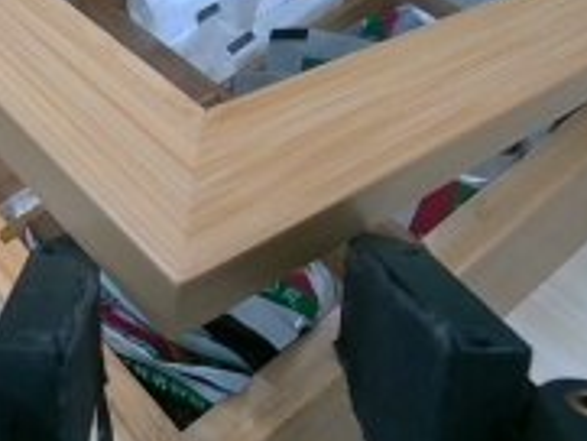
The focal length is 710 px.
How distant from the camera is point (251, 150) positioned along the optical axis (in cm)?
9.5

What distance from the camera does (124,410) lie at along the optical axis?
0.142 m

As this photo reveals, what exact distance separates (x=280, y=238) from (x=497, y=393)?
1.16 inches

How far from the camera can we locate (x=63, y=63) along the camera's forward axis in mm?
102

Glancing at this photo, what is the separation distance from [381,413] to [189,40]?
0.160m

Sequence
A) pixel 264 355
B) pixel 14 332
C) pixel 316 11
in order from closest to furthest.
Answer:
pixel 14 332
pixel 264 355
pixel 316 11

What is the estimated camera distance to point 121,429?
140 millimetres

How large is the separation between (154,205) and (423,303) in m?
0.033

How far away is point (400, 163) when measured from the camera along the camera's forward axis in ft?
0.330

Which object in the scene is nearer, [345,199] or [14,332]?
[14,332]

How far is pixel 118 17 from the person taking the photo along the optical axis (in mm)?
223

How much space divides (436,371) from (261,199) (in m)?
0.029

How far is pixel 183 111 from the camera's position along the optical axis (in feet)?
0.315

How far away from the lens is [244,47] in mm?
207

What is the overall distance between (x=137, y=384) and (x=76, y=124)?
0.072 metres

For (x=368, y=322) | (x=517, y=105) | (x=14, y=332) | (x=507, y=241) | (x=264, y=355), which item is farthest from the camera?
(x=507, y=241)

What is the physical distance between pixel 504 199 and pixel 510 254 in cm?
1.8

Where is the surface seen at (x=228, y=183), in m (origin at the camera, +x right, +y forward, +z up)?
(-0.008, 0.089, 0.005)

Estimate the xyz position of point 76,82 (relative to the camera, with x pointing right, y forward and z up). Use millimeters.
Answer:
(-31, 97, 20)

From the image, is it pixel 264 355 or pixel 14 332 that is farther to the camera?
pixel 264 355

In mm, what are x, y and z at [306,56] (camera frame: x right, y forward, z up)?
(3, 199, 45)

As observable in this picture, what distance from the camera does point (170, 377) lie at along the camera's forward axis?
0.493 ft
